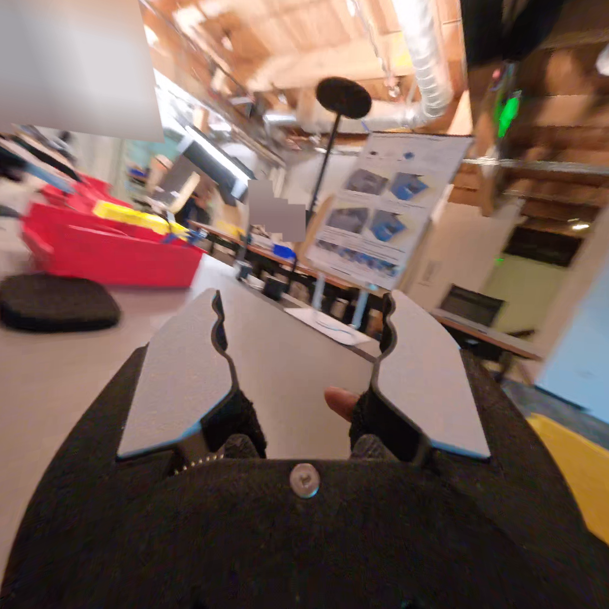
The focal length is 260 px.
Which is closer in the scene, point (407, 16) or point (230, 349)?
point (230, 349)

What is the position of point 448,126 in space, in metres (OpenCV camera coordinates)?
(2.092, -2.601, 3.724)

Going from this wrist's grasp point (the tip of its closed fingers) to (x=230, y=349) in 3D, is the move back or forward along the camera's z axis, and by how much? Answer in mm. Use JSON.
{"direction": "forward", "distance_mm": 286}

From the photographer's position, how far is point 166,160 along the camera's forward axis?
3.865 m

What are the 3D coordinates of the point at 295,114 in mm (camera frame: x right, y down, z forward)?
(-146, -2972, 3994)

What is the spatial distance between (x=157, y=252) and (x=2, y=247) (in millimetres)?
301

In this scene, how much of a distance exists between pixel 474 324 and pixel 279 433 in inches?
84.20

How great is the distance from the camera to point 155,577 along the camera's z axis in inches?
1.52

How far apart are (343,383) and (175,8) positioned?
5080 millimetres

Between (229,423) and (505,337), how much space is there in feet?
7.424

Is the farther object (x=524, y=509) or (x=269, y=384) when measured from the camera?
(x=269, y=384)

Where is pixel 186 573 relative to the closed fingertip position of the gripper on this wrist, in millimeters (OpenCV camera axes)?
(-18, 49, -106)

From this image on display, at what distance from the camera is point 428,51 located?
2.066 meters

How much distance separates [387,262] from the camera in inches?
25.11

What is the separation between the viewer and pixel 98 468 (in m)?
0.055

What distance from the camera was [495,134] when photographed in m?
3.148

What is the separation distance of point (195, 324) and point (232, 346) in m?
0.363

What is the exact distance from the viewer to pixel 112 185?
15.980ft

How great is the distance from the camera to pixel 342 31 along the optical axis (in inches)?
122.94

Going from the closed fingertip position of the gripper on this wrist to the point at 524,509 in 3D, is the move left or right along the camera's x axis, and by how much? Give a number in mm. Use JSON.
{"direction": "right", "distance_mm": 43}

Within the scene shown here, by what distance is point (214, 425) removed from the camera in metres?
0.067

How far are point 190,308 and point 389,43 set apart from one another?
419.6cm

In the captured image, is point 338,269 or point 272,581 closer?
point 272,581

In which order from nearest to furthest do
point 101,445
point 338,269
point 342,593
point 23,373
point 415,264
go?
point 342,593 < point 101,445 < point 23,373 < point 415,264 < point 338,269

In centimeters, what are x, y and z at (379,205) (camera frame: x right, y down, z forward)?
(20.1, -26.5, 68.5)

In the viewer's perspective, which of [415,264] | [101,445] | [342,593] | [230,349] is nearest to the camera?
[342,593]

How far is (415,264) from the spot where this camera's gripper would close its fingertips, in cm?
54.0
